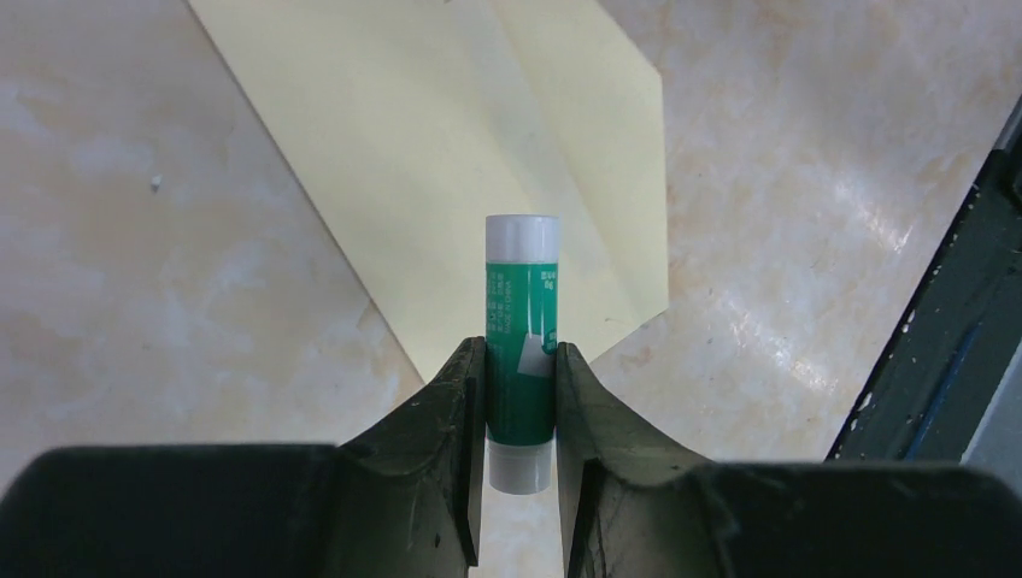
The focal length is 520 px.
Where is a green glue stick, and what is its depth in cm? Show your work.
Location: (523, 235)
Endpoints: (523, 216), (523, 494)
Span in the image = 494 − 216 = 278 px
Actual span ≈ 7.2 cm
Depth = focal length × actual span ÷ span in the image = 520 × 7.2 ÷ 278 = 13.5 cm
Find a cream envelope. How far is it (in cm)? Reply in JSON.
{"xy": [456, 111], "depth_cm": 23.0}
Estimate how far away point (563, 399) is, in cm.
11.6
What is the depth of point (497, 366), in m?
0.14
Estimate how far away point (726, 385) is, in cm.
30.5
